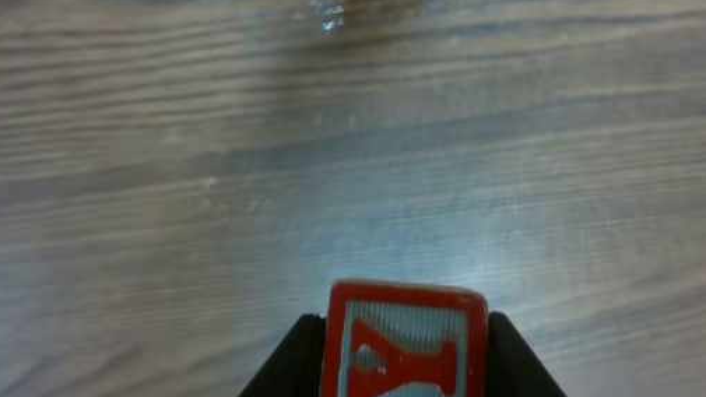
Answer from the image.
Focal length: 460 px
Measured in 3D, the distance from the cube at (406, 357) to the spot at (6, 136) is 19.0 centimetres.
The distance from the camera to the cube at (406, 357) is 7.7 centimetres.
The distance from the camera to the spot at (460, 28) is 16.1 centimetres.
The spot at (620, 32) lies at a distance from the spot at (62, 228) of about 24.1 centimetres.
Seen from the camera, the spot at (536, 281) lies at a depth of 20.7 centimetres.
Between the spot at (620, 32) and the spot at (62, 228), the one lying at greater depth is the spot at (62, 228).
